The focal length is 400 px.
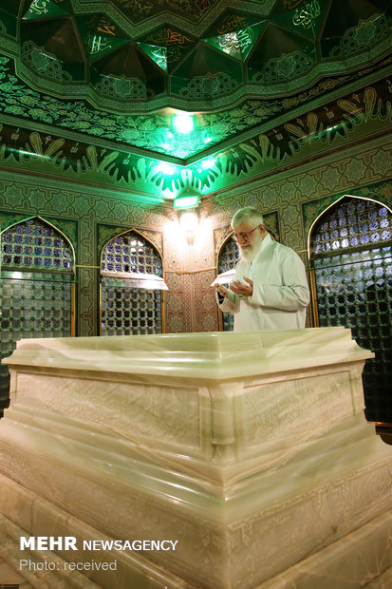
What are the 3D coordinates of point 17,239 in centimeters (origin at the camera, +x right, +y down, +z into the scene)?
(-255, -78, 566)

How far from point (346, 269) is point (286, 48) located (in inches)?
113

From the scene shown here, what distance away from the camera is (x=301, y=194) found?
18.6 ft

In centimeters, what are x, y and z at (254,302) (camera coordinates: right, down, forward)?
(35, 5, 238)

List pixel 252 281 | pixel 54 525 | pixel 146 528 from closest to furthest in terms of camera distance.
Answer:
pixel 146 528, pixel 54 525, pixel 252 281

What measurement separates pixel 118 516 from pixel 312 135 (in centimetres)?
541

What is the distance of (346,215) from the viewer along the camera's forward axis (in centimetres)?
525

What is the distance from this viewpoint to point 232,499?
50.6 inches

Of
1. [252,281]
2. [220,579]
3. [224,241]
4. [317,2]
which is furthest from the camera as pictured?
[224,241]

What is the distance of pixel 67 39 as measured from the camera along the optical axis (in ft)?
15.8

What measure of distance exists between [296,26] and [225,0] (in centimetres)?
90

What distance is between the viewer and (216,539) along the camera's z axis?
123 centimetres

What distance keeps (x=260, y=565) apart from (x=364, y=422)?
1016 mm

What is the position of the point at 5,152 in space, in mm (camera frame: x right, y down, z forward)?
(-2727, -2028, 5648)

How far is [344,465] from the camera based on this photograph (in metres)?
1.74

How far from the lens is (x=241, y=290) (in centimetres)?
234

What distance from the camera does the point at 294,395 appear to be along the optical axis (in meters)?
1.68

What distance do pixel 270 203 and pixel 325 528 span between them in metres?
5.12

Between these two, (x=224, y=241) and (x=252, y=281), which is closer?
(x=252, y=281)

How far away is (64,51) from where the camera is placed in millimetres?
4871

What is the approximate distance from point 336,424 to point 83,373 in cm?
126

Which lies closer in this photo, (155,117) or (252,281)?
(252,281)

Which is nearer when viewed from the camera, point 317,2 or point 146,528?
point 146,528
